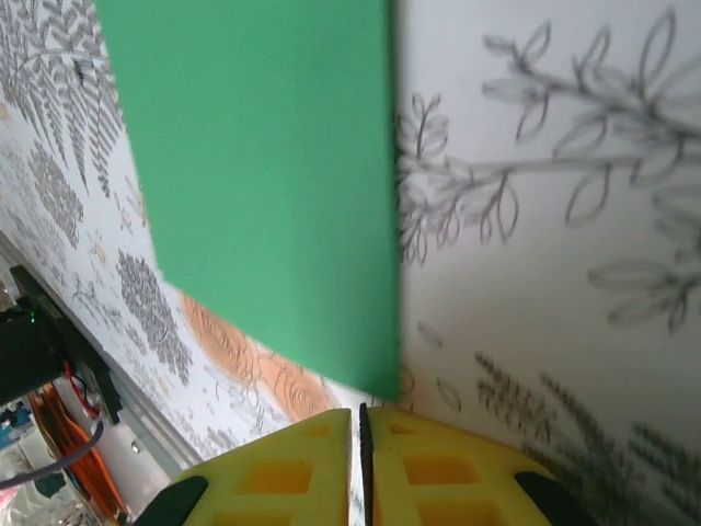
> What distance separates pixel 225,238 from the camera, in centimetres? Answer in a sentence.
From where the picture was taken, pixel 225,238 is about 11 centimetres away.
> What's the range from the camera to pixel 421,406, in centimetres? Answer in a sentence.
The distance from the camera to pixel 421,406 is 8 centimetres.
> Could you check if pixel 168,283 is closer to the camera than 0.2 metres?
yes
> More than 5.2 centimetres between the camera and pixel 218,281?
yes
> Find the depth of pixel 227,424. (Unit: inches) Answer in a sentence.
The camera sees pixel 227,424 at a depth of 7 inches.
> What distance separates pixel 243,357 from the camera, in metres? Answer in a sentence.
Pixel 243,357 is at a depth of 0.13 metres.
